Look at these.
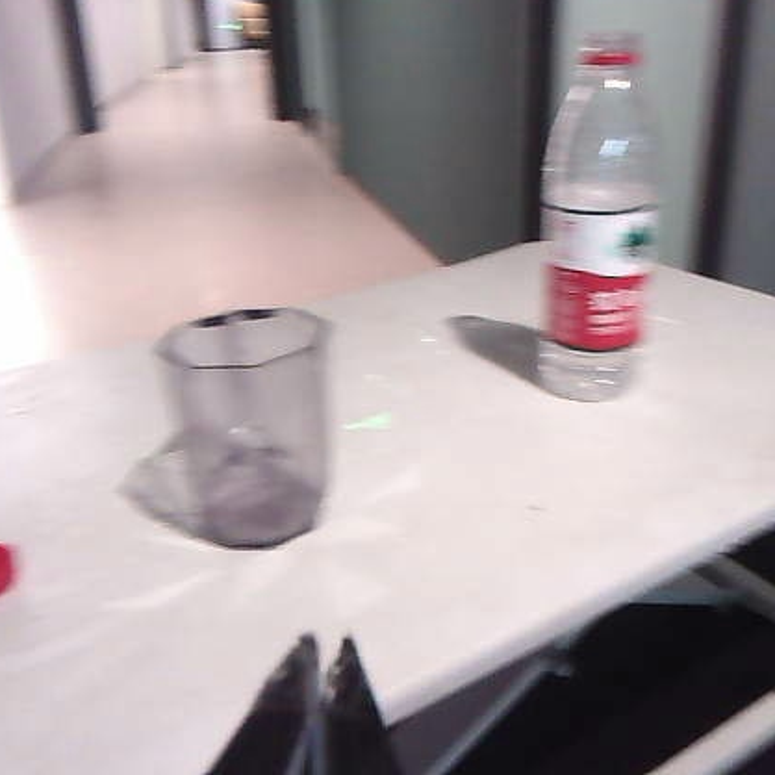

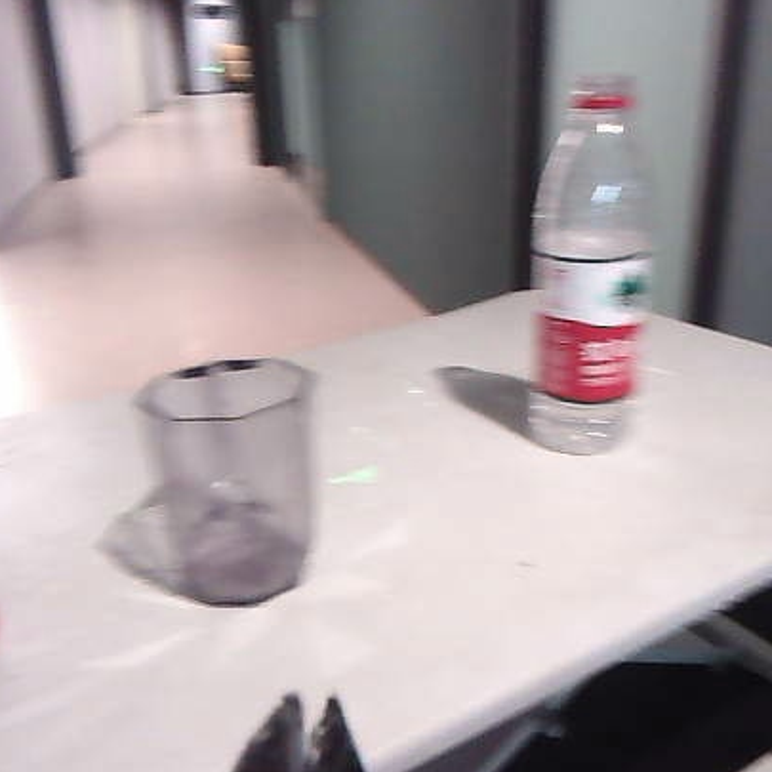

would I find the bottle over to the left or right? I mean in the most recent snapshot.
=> Right.
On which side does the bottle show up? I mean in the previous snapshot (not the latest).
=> Right.
